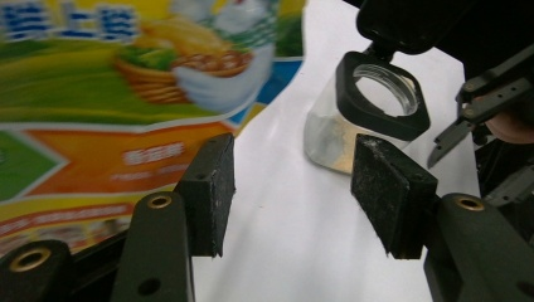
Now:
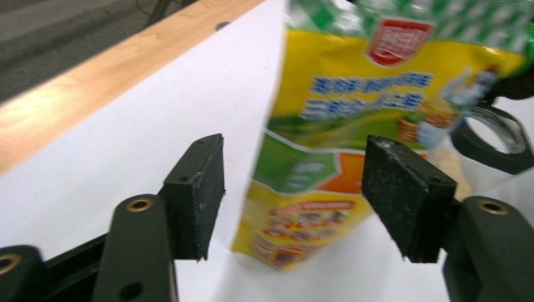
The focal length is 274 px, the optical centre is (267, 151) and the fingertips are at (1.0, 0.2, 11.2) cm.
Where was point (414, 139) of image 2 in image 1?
[183, 99]
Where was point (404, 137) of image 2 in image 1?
[160, 97]
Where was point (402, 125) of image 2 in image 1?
[133, 74]
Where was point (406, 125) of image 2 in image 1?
[143, 74]
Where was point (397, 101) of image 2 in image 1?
[80, 25]
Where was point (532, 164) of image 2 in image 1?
[425, 128]
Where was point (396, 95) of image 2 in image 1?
[68, 12]
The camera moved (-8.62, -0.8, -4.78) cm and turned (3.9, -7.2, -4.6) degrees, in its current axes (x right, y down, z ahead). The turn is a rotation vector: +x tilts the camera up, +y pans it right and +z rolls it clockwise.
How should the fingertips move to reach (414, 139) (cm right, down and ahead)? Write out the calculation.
Same point in image 1: (183, 99)
Lens distortion: small
Without the rotation = (183, 99) rotated by (-3.9, 7.2, 4.6) degrees = (224, 114)
Parallax in x = 224 - 414 = -190 px
Pixels from centre = 224 - 267 = -43 px
Depth = (focal length * move right - pixels from centre * move ahead) / parallax = (274 * (-8.62) - (-43) * (-4.78)) / (-190) = (-2361.88 - 205.54) / (-190) = -2567.42 / (-190) = 13.5 cm
Right of the camera = (x - centre x) * depth / focal length = (414 - 267) * 13.5 / 274 = 7.2 cm
Down from the camera = (y - centre y) * depth / focal length = (139 - 151) * 13.5 / 274 = -0.6 cm
From the fingertips = (right, down, depth) - fingertips = (7.2, -0.6, 13.5) - (1.0, 0.2, 11.2) = (6.2, -0.8, 2.3) cm
Between the fingers? no
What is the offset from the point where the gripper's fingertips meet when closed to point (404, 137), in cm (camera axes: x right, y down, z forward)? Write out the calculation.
Same point in image 1: (160, 97)
Lens distortion: small
Without the rotation = (160, 97) rotated by (-3.9, 7.2, 4.6) degrees = (203, 111)
Parallax in x = 203 - 404 = -201 px
Pixels from centre = 203 - 267 = -64 px
Depth = (focal length * move right - pixels from centre * move ahead) / parallax = (274 * (-8.62) - (-64) * (-4.78)) / (-201) = (-2361.88 - 305.92) / (-201) = -2667.8 / (-201) = 13.3 cm
Right of the camera = (x - centre x) * depth / focal length = (404 - 267) * 13.3 / 274 = 6.7 cm
Down from the camera = (y - centre y) * depth / focal length = (137 - 151) * 13.3 / 274 = -0.7 cm
From the fingertips = (right, down, depth) - fingertips = (6.7, -0.7, 13.3) - (1.0, 0.2, 11.2) = (5.7, -0.9, 2.1) cm
Between the fingers? no
